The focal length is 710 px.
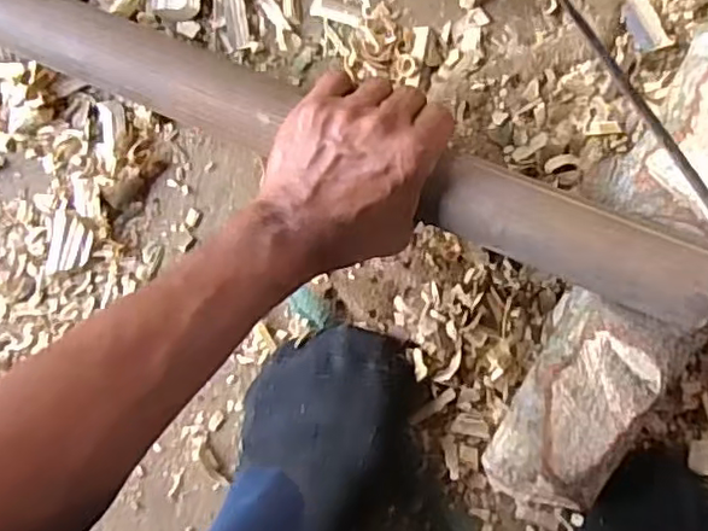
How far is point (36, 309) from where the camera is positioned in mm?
536

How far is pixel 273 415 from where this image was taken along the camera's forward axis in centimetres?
50.4

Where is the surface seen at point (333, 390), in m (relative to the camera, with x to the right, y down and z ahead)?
(-0.014, 0.080, 0.497)

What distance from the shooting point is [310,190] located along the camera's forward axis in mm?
413

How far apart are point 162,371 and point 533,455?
238 mm

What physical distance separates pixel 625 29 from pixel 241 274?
12.65 inches

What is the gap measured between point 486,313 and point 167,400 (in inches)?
9.31

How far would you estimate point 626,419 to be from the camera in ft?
1.49

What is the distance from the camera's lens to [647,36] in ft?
1.58

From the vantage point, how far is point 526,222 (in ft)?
1.39

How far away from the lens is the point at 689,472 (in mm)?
495

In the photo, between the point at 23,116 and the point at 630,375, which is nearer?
the point at 630,375

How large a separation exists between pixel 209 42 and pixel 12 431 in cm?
32.2

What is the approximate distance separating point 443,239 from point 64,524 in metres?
0.30

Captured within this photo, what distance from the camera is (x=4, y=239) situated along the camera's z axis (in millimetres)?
534

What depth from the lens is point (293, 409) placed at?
50.0cm

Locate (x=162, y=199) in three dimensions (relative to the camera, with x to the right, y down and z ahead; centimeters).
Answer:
(-14.3, -5.2, 52.9)

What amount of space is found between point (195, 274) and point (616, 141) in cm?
30.5

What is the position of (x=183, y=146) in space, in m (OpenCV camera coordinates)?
(-0.128, -0.092, 0.527)
